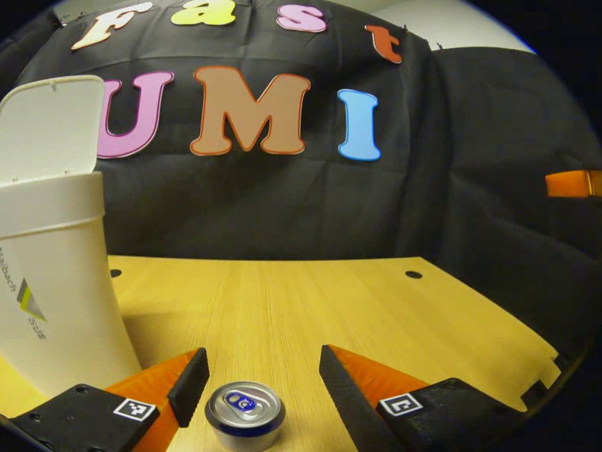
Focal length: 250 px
1. Tell me how far into the scene the desk near (306, 310) sits, measured from the camera. A rough figure will do.
0.41 m.
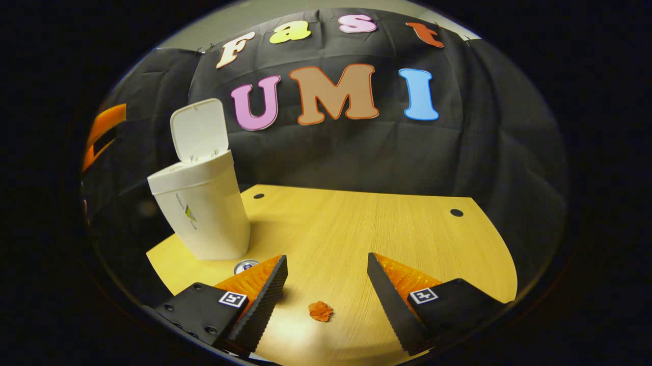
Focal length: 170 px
2. Tell me how far into the scene the small orange crumpled paper near (321, 311) sits, measured from the camera. A rough figure will do.
0.24 m.
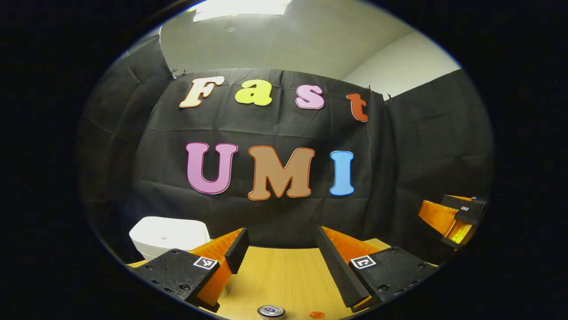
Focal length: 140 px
3. Tell me how far into the scene the spot at pixel (169, 192) sits, measured from the camera. A rough figure will do.
0.58 m.
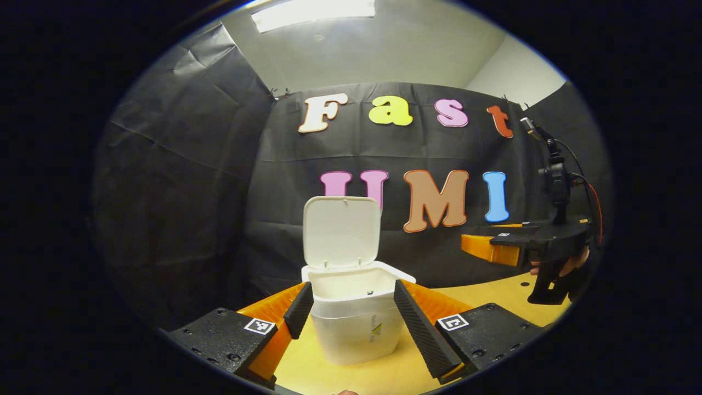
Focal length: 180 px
4. Tell me how far into the scene the spot at pixel (418, 198) sits, measured from the camera. A rough figure will do.
0.71 m.
